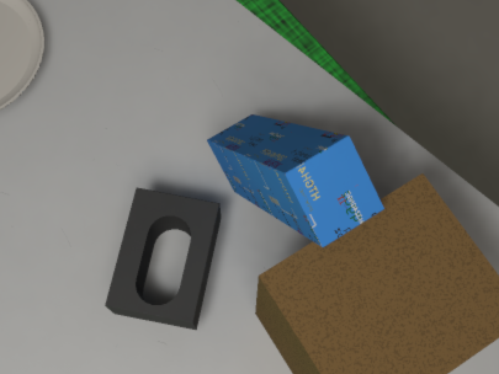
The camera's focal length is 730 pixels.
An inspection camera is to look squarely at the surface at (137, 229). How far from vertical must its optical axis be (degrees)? approximately 0°
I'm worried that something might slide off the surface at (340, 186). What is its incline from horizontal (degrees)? approximately 31°
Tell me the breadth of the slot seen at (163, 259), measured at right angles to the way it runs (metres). approximately 0.03m
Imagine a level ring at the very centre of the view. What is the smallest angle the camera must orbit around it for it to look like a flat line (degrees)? approximately 72°
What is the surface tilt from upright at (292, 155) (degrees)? approximately 31°
